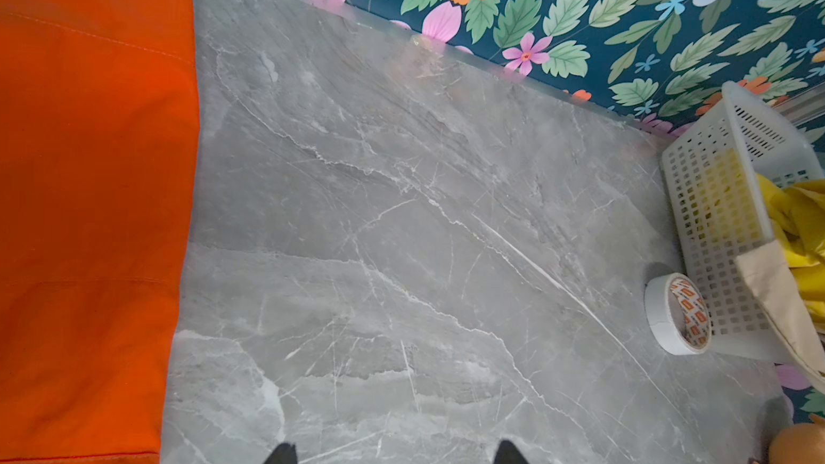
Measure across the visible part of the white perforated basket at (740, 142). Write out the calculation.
Physical span ≈ 29.7 cm
Edges: (711, 319), (756, 97)
Span in pixels = √((756 − 711)² + (319 − 97)²) = 227 px
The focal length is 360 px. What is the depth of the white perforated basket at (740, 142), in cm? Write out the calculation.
Distance = focal length × physical span ÷ span in pixels = 360 × 29.7 ÷ 227 = 47.1 cm
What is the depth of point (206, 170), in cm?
24.8
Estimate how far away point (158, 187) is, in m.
0.22
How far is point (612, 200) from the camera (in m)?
0.46
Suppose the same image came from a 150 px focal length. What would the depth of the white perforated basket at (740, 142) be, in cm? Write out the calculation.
Distance = focal length × physical span ÷ span in pixels = 150 × 29.7 ÷ 227 = 19.6 cm
